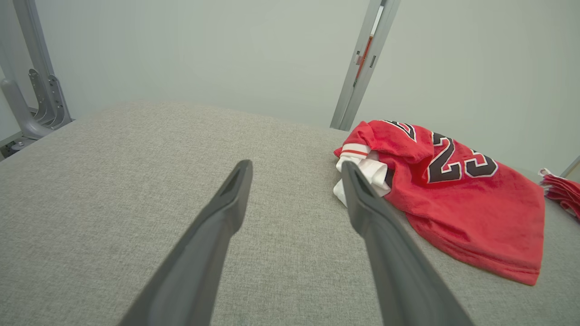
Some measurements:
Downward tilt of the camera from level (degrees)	37 deg
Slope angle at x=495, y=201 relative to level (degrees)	19 deg
